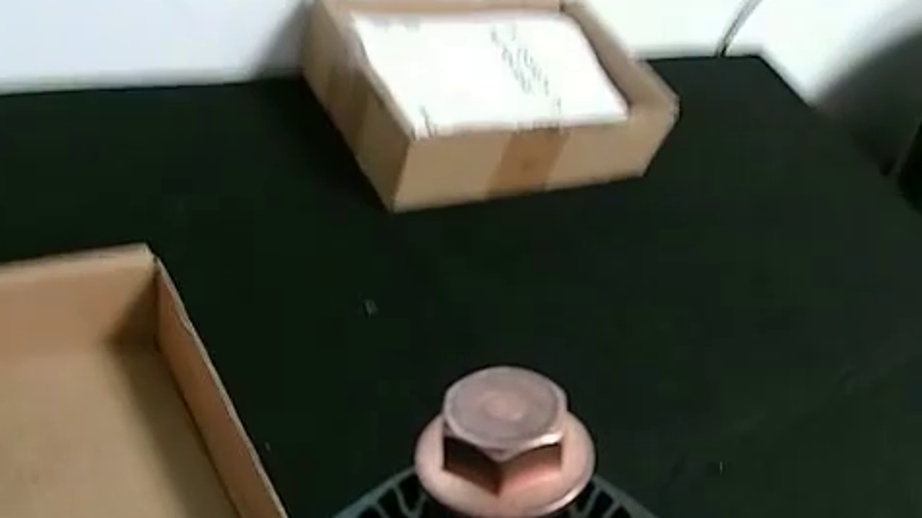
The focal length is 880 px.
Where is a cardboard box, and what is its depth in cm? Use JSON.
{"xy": [486, 163], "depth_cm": 43.8}
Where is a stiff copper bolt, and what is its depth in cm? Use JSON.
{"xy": [507, 456], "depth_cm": 10.7}
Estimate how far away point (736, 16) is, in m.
0.652
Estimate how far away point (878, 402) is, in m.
0.490
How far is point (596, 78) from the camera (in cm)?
50.6
